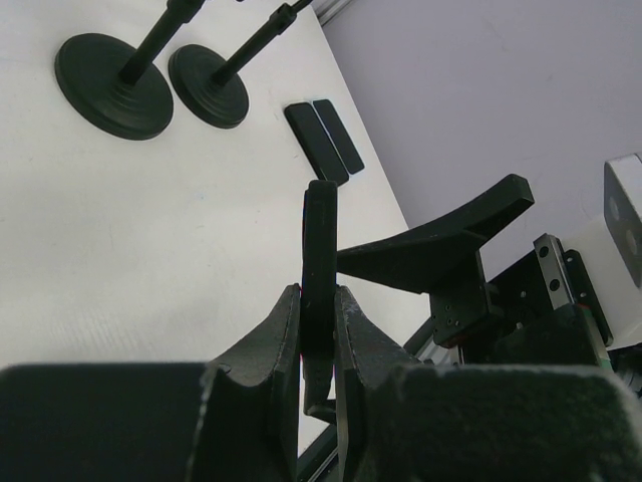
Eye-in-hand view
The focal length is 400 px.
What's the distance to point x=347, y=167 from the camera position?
about 69.6 cm

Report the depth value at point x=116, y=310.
about 32.9 cm

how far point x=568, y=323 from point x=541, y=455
about 16.5 cm

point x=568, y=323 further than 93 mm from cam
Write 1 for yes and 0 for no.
1

